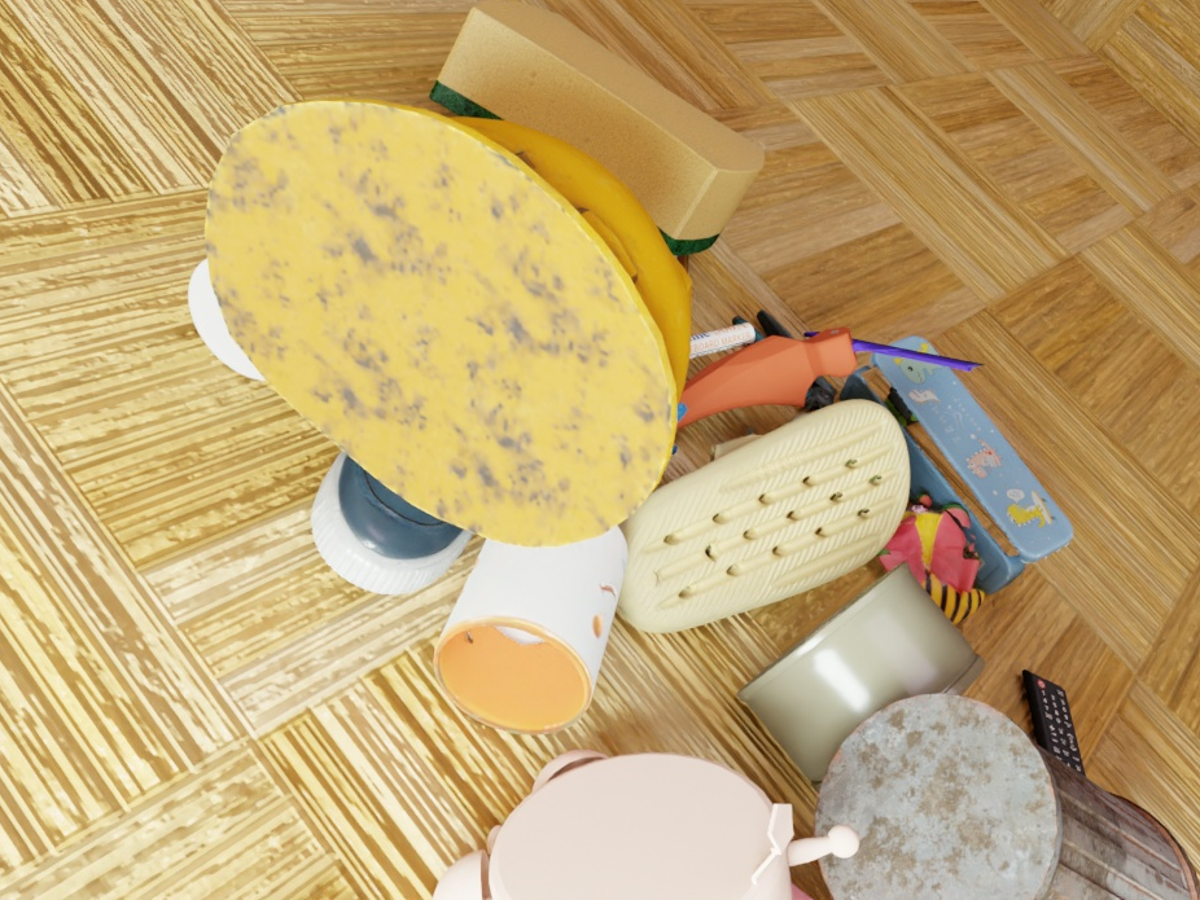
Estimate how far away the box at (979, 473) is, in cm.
95.2
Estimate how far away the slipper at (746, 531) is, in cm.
78.6
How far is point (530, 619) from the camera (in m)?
0.593
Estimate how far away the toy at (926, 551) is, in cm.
88.8
